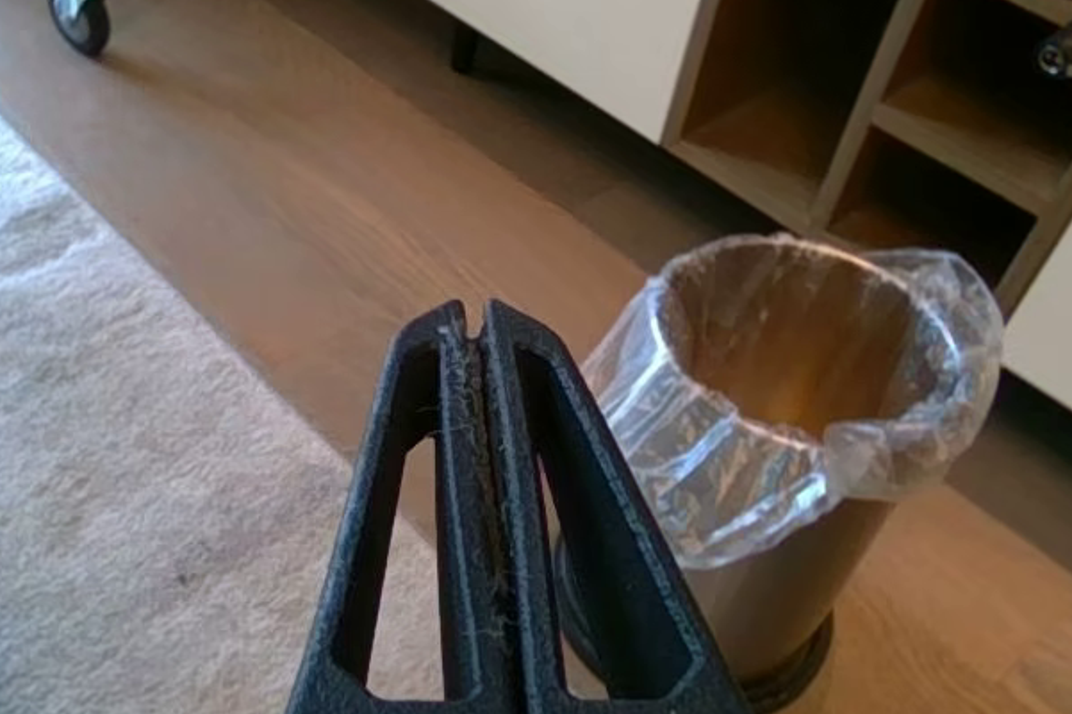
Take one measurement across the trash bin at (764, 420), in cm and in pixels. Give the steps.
Real span ≈ 20.0 cm
Opposite edges: (617, 321), (891, 506)
Span in pixels = √((891 - 617)² + (506 - 321)²) = 331 px
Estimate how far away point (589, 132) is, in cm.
144.8
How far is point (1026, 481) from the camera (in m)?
1.079
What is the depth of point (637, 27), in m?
1.182
